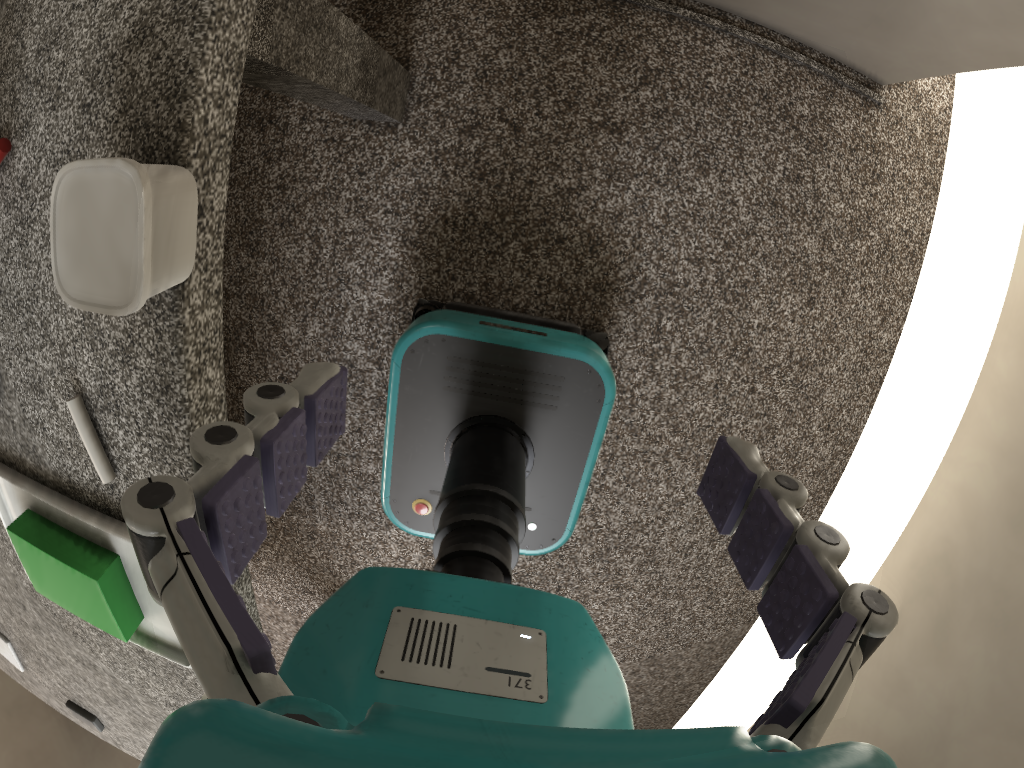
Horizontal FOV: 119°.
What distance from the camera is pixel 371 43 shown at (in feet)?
2.244

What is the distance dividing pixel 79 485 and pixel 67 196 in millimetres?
388

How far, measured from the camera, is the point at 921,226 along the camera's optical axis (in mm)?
1028

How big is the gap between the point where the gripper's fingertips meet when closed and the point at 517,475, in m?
0.770

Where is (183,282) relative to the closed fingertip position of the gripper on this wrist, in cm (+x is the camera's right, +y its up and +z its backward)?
(-28.5, 10.1, -19.9)

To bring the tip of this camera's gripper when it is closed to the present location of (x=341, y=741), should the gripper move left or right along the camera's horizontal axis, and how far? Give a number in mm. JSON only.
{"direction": "left", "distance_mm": 22}

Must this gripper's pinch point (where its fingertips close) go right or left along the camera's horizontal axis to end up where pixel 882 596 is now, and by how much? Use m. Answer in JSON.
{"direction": "right", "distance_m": 0.074}

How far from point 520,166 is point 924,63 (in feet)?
3.336

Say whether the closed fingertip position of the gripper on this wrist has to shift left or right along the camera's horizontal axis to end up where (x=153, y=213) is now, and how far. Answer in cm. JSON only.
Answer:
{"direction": "left", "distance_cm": 25.1}

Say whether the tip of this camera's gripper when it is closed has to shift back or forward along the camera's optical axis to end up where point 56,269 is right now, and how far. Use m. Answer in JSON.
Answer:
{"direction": "forward", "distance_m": 0.111}

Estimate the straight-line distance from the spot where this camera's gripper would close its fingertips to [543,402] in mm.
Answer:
863

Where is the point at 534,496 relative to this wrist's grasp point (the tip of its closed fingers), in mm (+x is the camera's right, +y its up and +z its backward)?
(45, -240, -950)

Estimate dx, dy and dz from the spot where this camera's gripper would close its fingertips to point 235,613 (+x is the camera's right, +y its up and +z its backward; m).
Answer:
(-0.045, -0.017, 0.092)

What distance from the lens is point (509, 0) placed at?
35.04 inches

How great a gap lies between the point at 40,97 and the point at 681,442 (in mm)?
1471

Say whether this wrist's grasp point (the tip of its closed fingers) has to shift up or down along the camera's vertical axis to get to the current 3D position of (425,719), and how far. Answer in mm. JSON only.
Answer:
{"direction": "down", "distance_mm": 19}

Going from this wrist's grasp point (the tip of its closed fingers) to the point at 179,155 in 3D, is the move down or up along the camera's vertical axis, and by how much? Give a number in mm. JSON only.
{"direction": "up", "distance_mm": 197}

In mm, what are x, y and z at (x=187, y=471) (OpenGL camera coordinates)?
(-324, -87, -413)

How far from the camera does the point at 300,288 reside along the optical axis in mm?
1169

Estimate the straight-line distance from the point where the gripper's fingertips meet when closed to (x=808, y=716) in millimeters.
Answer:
108
